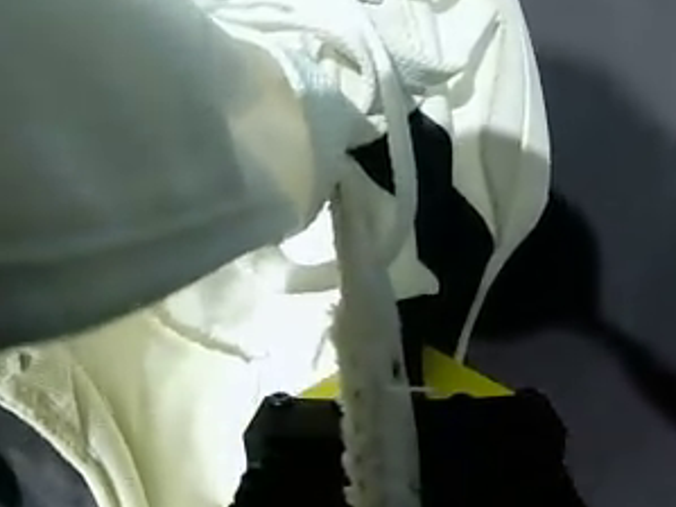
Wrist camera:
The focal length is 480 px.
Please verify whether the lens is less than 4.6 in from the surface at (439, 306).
No.
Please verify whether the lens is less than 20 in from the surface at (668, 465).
Yes.
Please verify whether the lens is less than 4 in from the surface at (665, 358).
No.
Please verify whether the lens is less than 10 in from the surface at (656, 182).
Yes.
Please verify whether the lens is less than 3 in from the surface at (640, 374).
No.
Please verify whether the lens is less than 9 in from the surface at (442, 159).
Yes.
